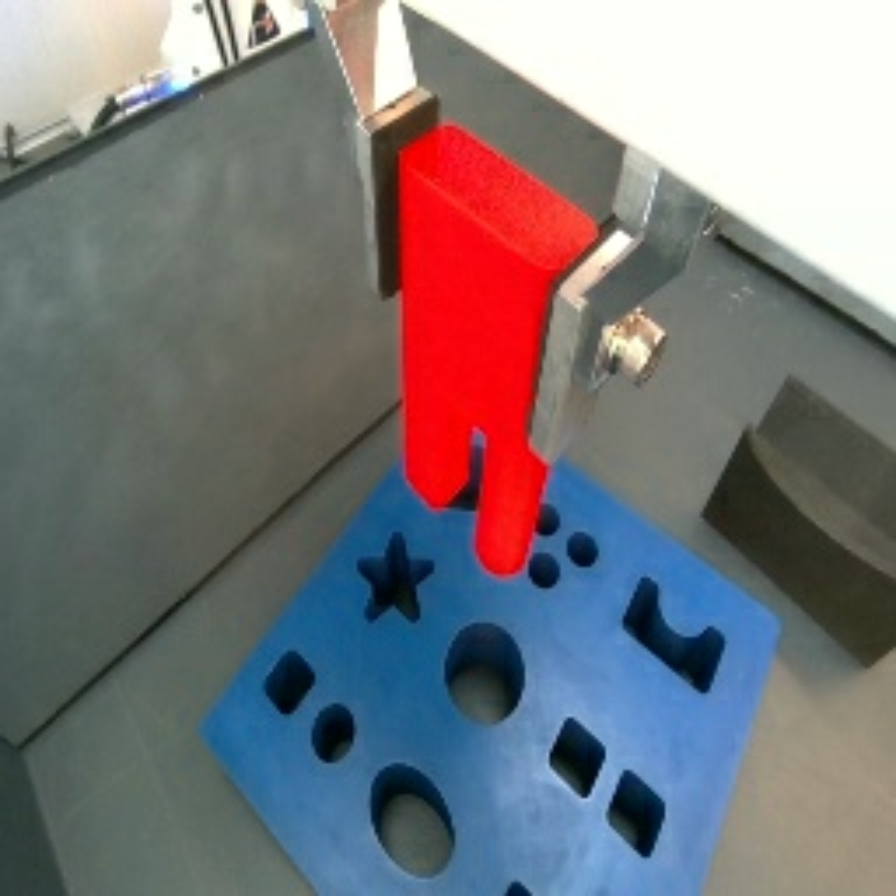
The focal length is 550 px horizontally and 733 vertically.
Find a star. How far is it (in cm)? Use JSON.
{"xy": [393, 575], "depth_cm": 35.6}
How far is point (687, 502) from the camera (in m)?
0.401
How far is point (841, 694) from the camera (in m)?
0.336
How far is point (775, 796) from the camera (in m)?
0.310
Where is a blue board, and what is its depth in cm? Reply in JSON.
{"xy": [631, 673], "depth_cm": 29.4}
